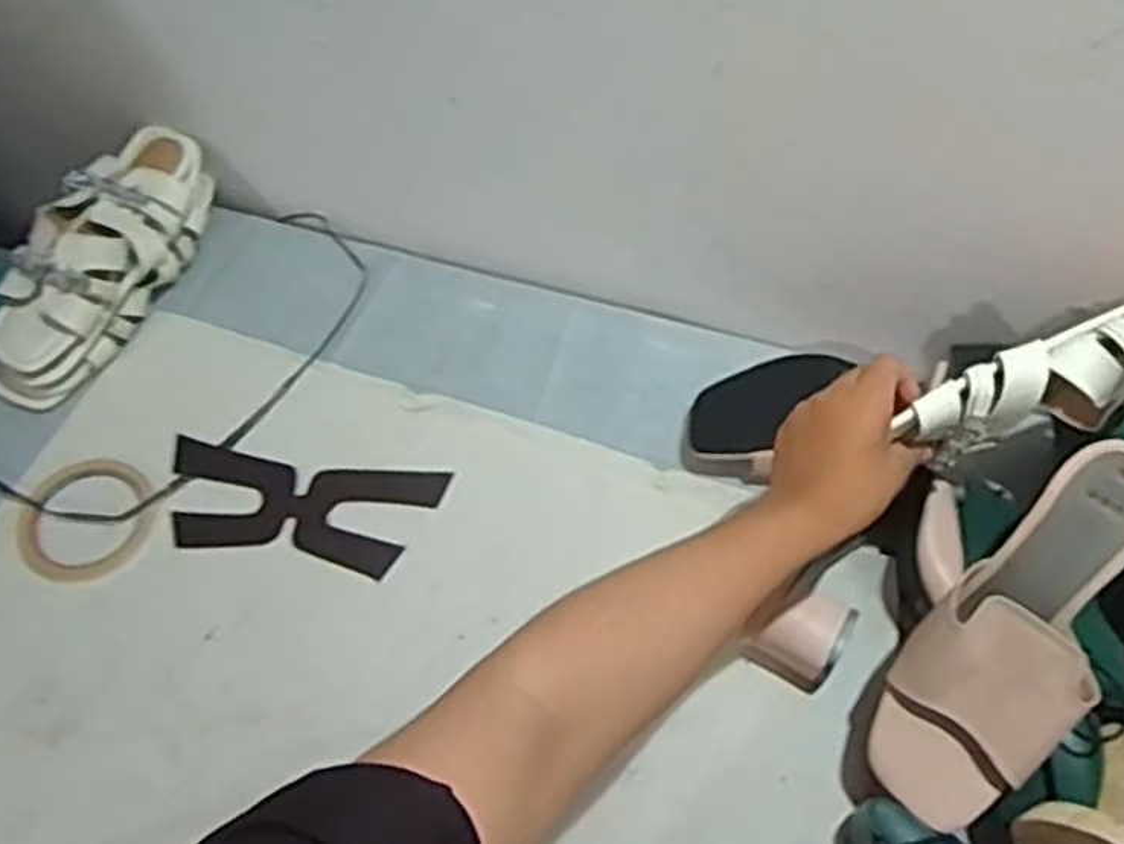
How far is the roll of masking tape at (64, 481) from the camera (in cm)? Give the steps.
Edges: (16, 520), (155, 520)
Real size ≈ 10.4 cm
Size in the image = 155 - 16 = 139 px
Focal length ≈ 1020 px
Distance = focal length * real size / size in the image = 1020 * 10.4 / 139 = 76.3 cm
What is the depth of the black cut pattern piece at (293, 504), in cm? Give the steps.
Edges: (173, 469), (438, 506)
Real size ≈ 20.3 cm
Size in the image = sqrt((438 - 173)^2 + (506 - 469)^2) = 268 px
Distance = focal length * real size / size in the image = 1020 * 20.3 / 268 = 77.3 cm
